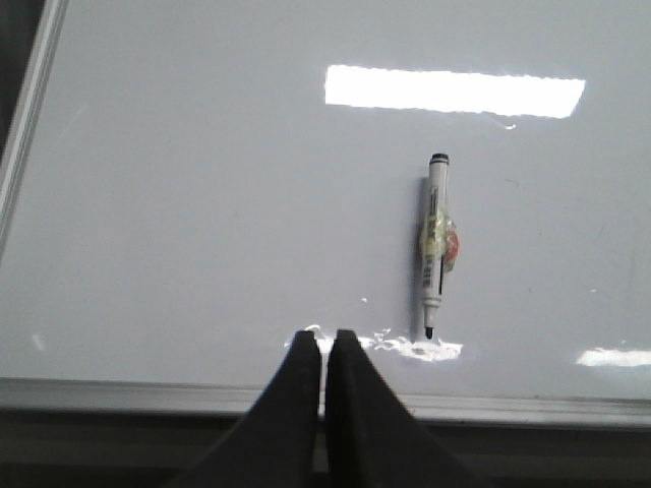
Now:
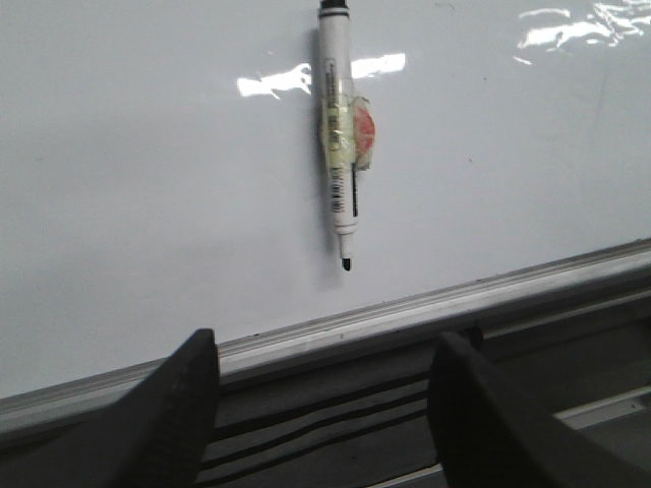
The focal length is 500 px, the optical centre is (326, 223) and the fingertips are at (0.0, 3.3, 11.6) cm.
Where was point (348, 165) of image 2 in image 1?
[439, 255]
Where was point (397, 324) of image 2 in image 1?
[463, 414]
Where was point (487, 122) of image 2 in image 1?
[543, 264]
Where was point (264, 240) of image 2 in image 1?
[366, 308]
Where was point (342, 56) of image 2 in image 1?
[443, 185]
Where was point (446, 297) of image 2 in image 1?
[507, 403]
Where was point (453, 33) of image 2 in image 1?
[518, 199]
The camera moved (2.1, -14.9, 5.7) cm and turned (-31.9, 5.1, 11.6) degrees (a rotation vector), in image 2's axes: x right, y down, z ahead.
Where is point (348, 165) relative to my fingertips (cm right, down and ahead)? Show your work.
Same point in image 1: (439, 255)
Lens distortion: small
With the camera's turn undone = (439, 255) rotated by (31.9, -5.1, -11.6) degrees = (378, -65)
Parallax in y = -65 - 165 = -230 px
Pixels from centre = -65 - 223 = -288 px
Depth = (focal length × move down - pixels from centre × move ahead) / parallax = (500 × (-14.9) - (-288) × 5.7) / (-230) = (-7450 - (-1641.6)) / (-230) = -5808.4 / (-230) = 25.3 cm
Right of the camera = (x - centre x) × depth / focal length = (348 - 326) × 25.3 / 500 = 1.1 cm
Down from the camera = (y - centre y) × depth / focal length = (165 - 223) × 25.3 / 500 = -2.9 cm
Offset = (right, down, depth) - fingertips = (1.1, -2.9, 25.3) - (0.0, 3.3, 11.6) = (1.1, -6.2, 13.7) cm
Between the fingers? no
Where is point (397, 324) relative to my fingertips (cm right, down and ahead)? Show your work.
Same point in image 1: (463, 414)
Lens distortion: small
With the camera's turn undone = (463, 414) rotated by (31.9, -5.1, -11.6) degrees = (417, 101)
Parallax in y = 101 - 324 = -223 px
Pixels from centre = 101 - 223 = -122 px
Depth = (focal length × move down - pixels from centre × move ahead) / parallax = (500 × (-14.9) - (-122) × 5.7) / (-223) = (-7450 - (-695.4)) / (-223) = -6754.6 / (-223) = 30.3 cm
Right of the camera = (x - centre x) × depth / focal length = (397 - 326) × 30.3 / 500 = 4.3 cm
Down from the camera = (y - centre y) × depth / focal length = (324 - 223) × 30.3 / 500 = 6.1 cm
Offset = (right, down, depth) - fingertips = (4.3, 6.1, 30.3) - (0.0, 3.3, 11.6) = (4.3, 2.8, 18.7) cm
Between the fingers? no
